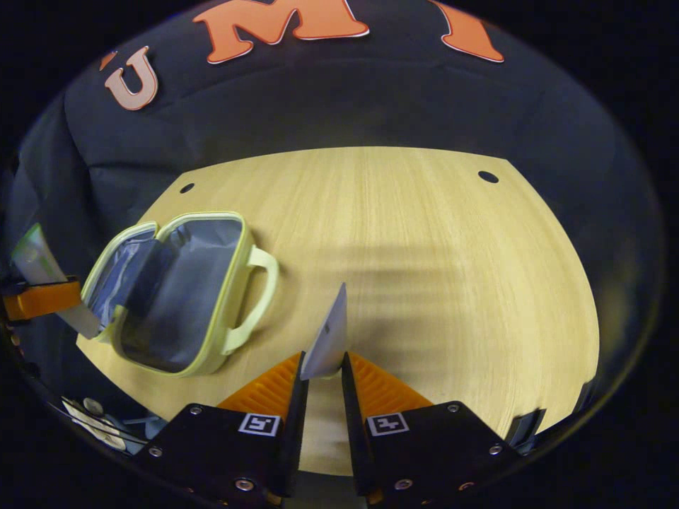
> What's the depth of the wooden table at 432,268 in this frame? No need to be exact.
Approximately 324 mm.
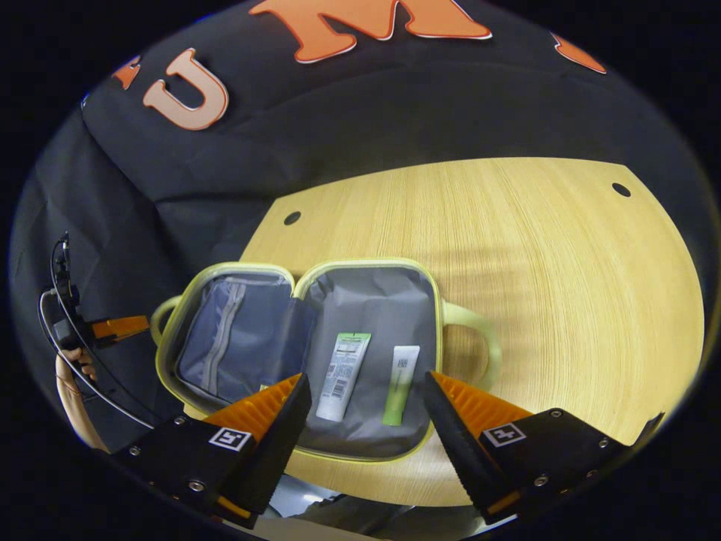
> What's the depth of the wooden table at 517,263 in this frame? No need to be exact.
Approximately 334 mm.
